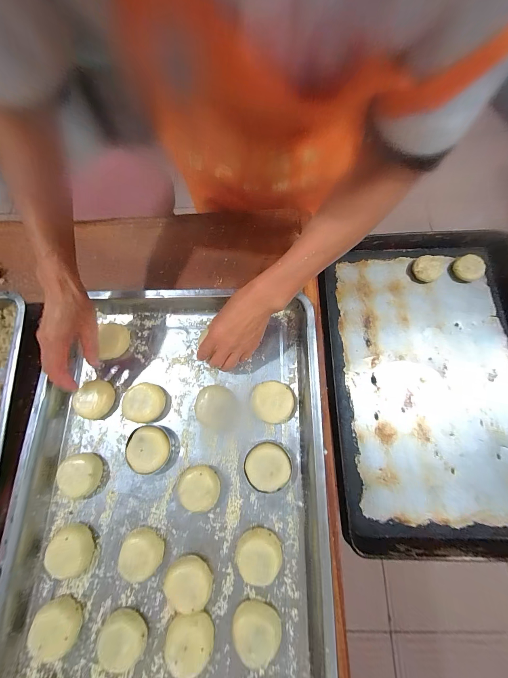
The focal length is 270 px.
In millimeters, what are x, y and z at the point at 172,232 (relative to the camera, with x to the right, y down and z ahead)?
(-148, -195, 485)

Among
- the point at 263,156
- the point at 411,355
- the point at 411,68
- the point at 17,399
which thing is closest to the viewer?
the point at 411,68

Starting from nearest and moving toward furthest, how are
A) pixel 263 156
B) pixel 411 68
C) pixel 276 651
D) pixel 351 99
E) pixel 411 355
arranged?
pixel 411 68 → pixel 351 99 → pixel 276 651 → pixel 263 156 → pixel 411 355

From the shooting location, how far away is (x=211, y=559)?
0.357 meters

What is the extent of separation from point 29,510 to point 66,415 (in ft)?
0.397

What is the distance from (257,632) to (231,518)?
0.121 meters

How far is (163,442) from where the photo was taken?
1.263 ft

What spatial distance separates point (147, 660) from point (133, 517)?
154 mm

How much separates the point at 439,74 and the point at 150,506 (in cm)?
52.5

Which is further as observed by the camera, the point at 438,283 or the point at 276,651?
the point at 438,283

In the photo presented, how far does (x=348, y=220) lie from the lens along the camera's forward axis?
0.283 meters

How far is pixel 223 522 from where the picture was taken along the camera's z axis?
0.366 meters

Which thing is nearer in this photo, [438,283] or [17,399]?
[17,399]

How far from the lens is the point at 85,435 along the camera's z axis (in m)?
0.403

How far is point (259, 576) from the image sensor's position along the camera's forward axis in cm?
34.6

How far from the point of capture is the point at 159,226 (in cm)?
47.6

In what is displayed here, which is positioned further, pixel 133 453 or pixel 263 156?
pixel 263 156

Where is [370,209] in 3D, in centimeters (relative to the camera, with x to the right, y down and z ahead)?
(11.9, -13.4, 27.3)

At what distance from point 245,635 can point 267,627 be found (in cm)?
2.9

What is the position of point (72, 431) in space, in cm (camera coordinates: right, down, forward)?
(-27.0, 13.5, 40.2)

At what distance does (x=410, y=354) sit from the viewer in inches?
22.84

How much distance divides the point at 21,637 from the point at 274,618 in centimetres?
30.7

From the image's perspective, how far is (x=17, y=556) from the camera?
34.3 centimetres
